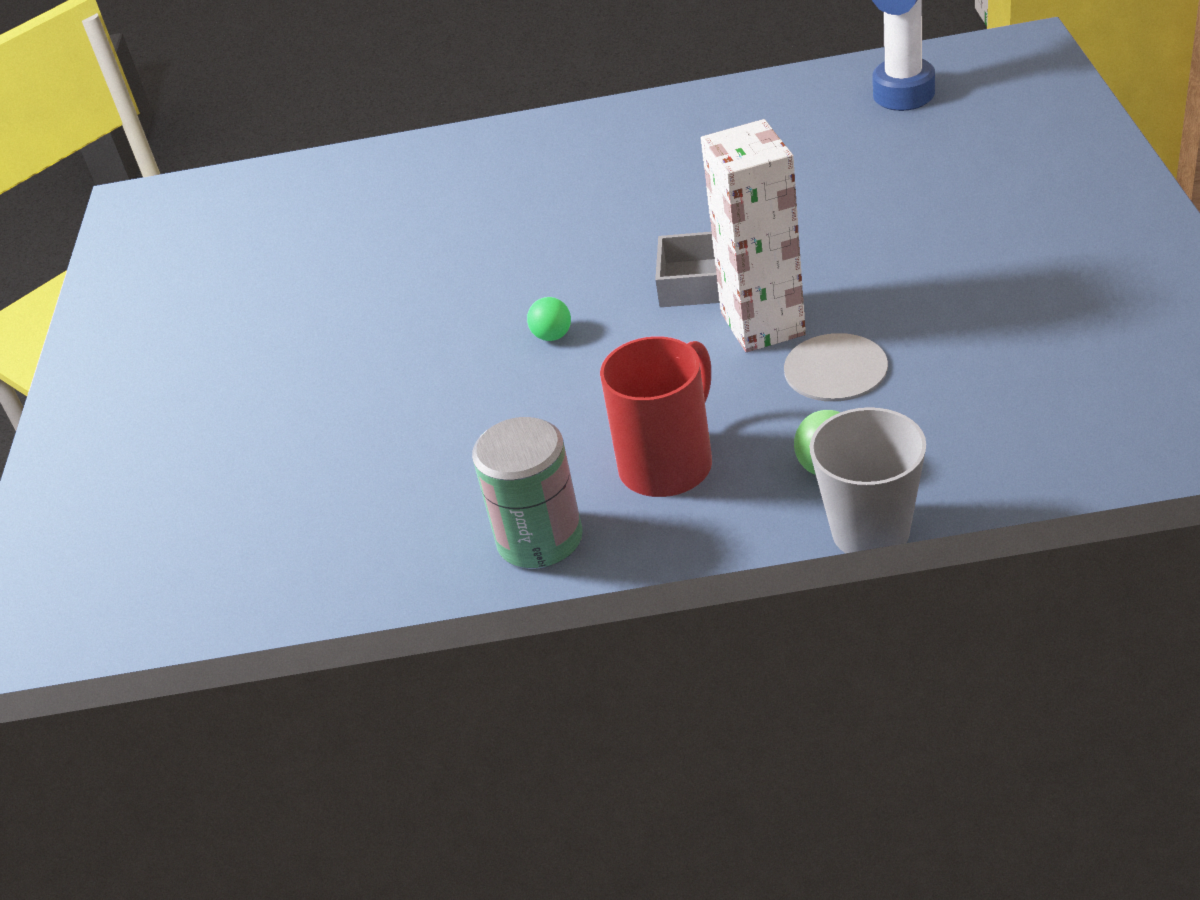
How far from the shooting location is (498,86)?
3696 millimetres

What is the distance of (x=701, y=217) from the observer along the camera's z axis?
1.60m

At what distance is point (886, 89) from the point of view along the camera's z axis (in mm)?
1692

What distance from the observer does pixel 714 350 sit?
4.699ft

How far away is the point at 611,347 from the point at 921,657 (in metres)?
0.72

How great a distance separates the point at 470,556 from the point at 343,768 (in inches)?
18.69

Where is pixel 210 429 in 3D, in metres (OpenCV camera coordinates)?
(-0.376, -0.020, 1.455)

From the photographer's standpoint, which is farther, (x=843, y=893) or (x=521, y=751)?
(x=843, y=893)

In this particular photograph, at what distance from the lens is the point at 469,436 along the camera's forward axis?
1390 millimetres

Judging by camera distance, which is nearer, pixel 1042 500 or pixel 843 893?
pixel 843 893

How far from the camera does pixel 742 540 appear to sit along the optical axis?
124.1 centimetres

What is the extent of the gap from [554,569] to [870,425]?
0.28 metres

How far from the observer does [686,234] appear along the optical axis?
59.99 inches

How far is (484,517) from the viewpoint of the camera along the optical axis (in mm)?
1306

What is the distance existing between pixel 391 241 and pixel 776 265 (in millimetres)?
490

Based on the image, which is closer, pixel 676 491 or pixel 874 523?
pixel 874 523

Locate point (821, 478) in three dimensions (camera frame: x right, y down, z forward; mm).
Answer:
(171, 22, 1162)
